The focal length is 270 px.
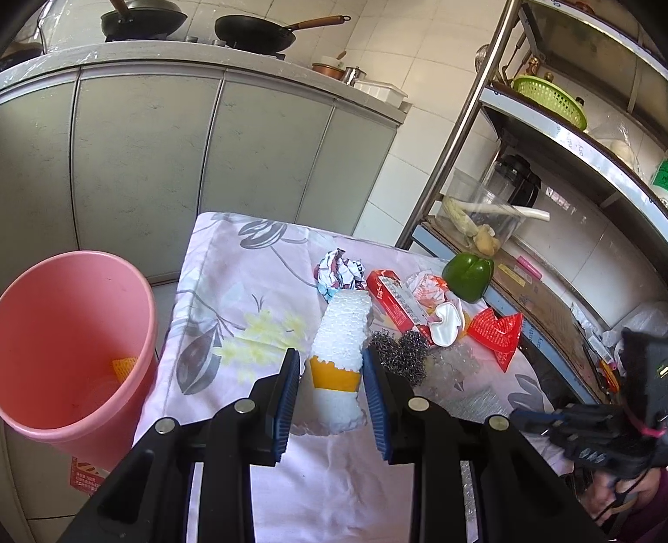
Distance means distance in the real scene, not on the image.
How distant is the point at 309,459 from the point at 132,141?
740 millimetres

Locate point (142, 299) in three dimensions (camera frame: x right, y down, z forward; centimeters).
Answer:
(-19.3, 2.5, 22.2)

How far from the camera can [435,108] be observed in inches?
35.46

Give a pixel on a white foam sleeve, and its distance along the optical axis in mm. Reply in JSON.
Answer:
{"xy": [340, 362], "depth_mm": 120}

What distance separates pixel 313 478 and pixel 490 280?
432 mm

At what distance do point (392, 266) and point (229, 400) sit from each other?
0.338 m

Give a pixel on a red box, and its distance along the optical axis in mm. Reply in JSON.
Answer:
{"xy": [393, 299], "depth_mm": 342}

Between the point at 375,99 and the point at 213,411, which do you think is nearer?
the point at 213,411

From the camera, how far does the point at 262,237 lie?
0.376 metres

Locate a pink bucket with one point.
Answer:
(68, 349)

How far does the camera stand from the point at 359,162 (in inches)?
41.14

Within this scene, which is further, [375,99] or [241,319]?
[375,99]

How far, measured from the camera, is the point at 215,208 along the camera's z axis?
0.777 m

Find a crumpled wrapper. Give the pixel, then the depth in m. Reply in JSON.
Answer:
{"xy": [339, 271], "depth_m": 0.309}

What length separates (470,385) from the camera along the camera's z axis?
0.287 metres

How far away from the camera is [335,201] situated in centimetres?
110.8

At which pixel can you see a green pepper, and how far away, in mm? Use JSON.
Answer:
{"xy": [469, 275], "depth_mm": 431}

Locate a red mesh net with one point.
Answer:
(500, 330)

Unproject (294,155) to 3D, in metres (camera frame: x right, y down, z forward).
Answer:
(-0.131, -0.388, 0.837)

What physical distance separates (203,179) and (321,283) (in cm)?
59.1

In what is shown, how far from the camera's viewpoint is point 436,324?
29.3 cm

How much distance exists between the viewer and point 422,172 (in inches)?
40.00

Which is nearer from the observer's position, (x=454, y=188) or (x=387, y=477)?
(x=387, y=477)
